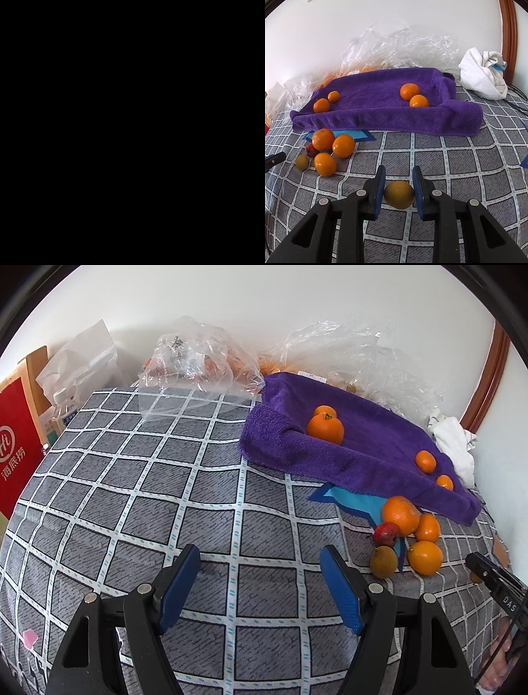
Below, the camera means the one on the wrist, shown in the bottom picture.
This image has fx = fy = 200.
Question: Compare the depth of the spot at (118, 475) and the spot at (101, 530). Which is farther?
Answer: The spot at (118, 475), by depth.

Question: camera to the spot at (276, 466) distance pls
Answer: Maybe 0.181 meters.

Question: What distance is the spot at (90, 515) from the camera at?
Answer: About 0.112 meters.

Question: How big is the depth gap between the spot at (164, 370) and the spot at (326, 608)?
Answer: The spot at (164, 370) is 0.113 meters farther back.

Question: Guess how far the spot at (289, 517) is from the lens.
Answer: Estimated at 0.153 meters.

